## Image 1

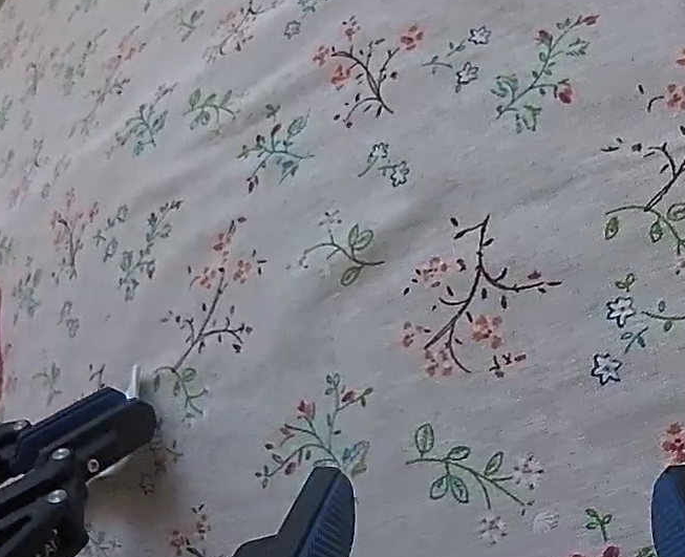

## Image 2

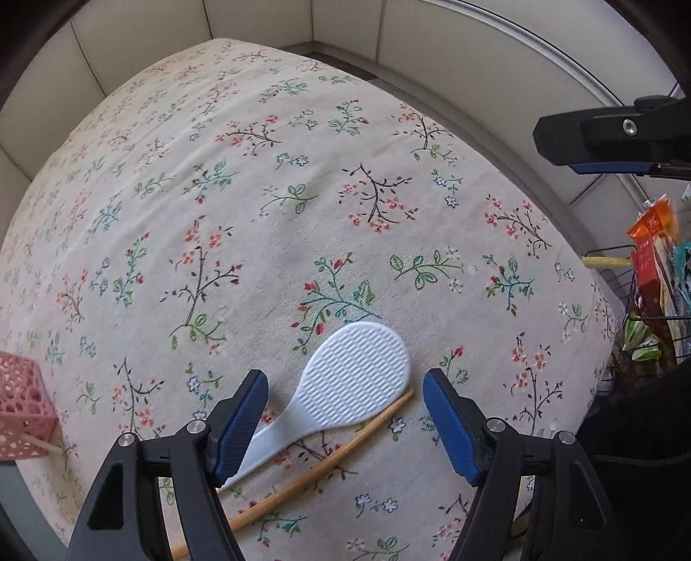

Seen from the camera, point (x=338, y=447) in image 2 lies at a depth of 12.0 centimetres.
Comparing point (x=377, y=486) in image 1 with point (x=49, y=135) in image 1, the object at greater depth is point (x=49, y=135) in image 1.
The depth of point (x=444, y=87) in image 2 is 53.3 centimetres.
